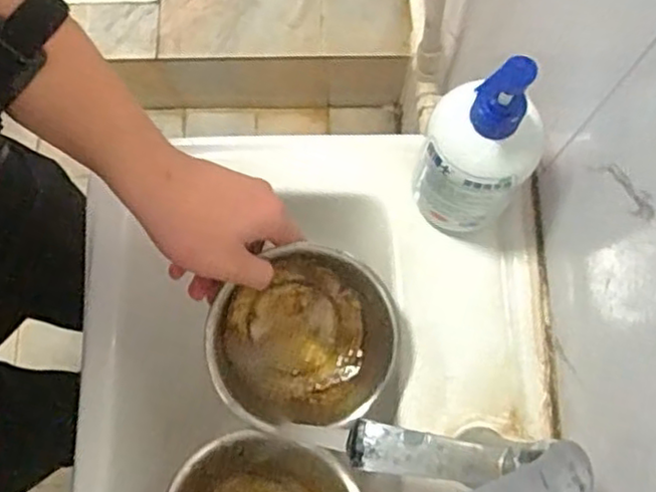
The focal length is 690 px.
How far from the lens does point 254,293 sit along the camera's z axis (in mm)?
557

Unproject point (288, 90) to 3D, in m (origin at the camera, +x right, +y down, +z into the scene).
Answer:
(-0.071, -0.282, 1.259)

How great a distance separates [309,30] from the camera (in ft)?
4.15

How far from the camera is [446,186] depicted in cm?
46.8

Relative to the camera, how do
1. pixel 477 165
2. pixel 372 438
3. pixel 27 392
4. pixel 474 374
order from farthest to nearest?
pixel 27 392
pixel 474 374
pixel 477 165
pixel 372 438

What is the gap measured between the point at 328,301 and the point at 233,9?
0.85 m

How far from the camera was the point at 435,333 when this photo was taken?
537 millimetres

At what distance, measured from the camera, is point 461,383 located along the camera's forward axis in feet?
1.71

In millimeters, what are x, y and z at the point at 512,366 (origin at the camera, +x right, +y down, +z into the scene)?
(138, 90, 520)

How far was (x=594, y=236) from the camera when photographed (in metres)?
0.52

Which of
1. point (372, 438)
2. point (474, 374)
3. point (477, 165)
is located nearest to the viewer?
point (372, 438)

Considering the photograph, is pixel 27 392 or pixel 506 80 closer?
pixel 506 80

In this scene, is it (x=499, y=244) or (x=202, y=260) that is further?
(x=499, y=244)

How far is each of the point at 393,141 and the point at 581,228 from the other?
0.16 m

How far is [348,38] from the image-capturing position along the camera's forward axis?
1256 millimetres

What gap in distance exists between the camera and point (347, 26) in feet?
4.15

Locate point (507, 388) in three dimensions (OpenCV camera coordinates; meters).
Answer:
(0.133, 0.105, 0.516)

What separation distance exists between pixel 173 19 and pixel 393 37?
40.4 centimetres

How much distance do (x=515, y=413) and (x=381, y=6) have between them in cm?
93.9

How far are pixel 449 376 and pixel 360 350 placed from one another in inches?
2.79

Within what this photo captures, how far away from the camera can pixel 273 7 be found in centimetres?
124.5

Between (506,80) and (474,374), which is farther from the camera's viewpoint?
(474,374)

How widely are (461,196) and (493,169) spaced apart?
0.117 feet
